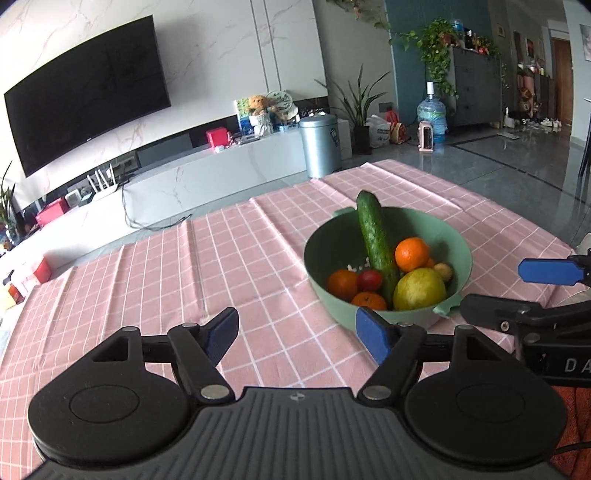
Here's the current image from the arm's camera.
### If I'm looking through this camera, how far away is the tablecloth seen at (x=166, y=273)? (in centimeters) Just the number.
45.8

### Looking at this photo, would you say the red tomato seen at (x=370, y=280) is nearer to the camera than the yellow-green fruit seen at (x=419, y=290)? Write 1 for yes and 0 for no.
0

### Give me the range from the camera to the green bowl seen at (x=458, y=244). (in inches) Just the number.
11.5

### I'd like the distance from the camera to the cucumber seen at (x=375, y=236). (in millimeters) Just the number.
328

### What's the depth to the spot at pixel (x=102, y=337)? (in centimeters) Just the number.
33.7

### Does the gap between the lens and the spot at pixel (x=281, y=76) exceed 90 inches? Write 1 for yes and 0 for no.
0

